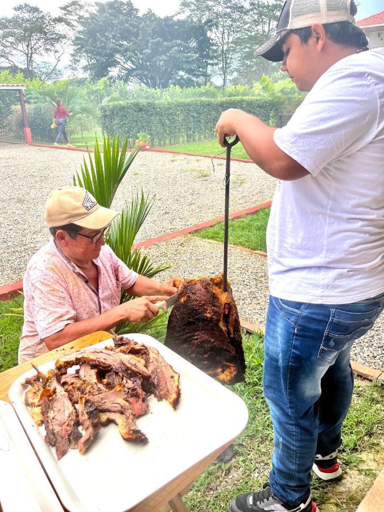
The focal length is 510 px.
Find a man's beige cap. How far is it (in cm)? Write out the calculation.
Position in the image: (76, 209)
Edge pixels: (46, 203), (115, 216)
Size in pixels = √((115 − 46)² + (216 − 203)²) = 70 px
Physical size ≈ 25.4 cm
Depth = focal length × physical size / size in pixels = 510 × 25.4 / 70 = 185.1 cm
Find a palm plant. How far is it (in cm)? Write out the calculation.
Position in the image: (129, 217)
Edge pixels: (104, 138), (147, 327)
Size in pixels = √((147 − 104)² + (327 − 138)²) = 194 px
Physical size ≈ 95.0 cm
Depth = focal length × physical size / size in pixels = 510 × 95.0 / 194 = 249.7 cm
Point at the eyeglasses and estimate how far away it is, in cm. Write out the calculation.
Position in the image: (95, 236)
Edge pixels: (68, 232), (107, 232)
Size in pixels = 107 − 68 = 39 px
Physical size ≈ 14.4 cm
Depth = focal length × physical size / size in pixels = 510 × 14.4 / 39 = 188.3 cm
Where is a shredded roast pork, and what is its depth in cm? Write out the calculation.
Position in the image: (99, 393)
Edge pixels: (32, 416), (172, 368)
Size in pixels = √((172 − 32)² + (416 − 368)²) = 148 px
Physical size ≈ 39.2 cm
Depth = focal length × physical size / size in pixels = 510 × 39.2 / 148 = 135.1 cm
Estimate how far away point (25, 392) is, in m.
1.370
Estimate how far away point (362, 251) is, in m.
1.410
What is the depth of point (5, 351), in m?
2.834
